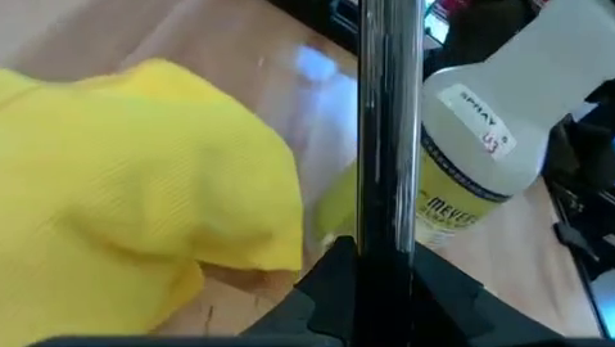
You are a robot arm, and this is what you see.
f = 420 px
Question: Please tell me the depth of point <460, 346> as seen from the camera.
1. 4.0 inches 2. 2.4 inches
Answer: 2

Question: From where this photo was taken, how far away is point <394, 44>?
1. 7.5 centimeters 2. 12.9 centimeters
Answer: 1

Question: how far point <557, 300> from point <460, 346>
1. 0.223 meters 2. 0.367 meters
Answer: 2

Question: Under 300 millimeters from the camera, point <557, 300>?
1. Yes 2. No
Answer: 2

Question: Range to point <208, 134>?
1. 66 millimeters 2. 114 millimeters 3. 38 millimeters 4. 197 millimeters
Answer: 4

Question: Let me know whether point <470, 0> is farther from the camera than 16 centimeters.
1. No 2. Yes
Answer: 2

